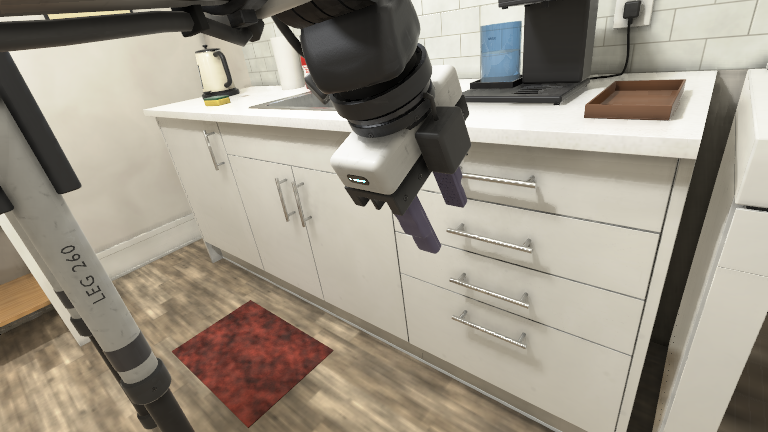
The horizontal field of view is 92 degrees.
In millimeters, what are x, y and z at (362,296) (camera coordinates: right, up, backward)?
(-76, -286, -1321)

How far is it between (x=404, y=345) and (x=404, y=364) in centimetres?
6.7

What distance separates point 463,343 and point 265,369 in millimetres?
797

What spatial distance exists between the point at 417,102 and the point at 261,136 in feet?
3.868

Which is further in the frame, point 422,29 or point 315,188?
point 422,29

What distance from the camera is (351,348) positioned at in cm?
147.2

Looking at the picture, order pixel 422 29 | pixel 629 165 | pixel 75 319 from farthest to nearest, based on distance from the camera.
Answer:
pixel 422 29, pixel 75 319, pixel 629 165

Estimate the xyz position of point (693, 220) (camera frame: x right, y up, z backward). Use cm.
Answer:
(90.9, -1.3, -109.1)

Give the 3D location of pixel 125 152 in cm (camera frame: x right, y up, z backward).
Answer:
(-147.5, 36.2, -212.0)

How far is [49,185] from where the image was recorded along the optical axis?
430 millimetres

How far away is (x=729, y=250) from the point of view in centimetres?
56.0

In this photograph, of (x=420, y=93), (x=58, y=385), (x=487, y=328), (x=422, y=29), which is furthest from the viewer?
(x=58, y=385)

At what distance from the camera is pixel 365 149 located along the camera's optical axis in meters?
0.243

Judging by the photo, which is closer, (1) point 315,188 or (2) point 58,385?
(1) point 315,188

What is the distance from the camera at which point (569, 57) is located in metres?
0.882

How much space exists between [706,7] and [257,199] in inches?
59.05

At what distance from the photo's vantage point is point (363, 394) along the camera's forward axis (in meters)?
1.276

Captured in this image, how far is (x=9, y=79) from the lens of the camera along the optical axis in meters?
0.390

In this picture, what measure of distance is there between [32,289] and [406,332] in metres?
1.751

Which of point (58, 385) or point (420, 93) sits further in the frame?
point (58, 385)

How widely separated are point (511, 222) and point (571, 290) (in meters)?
0.188

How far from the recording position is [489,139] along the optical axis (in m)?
0.720

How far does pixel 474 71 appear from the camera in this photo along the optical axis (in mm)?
1316
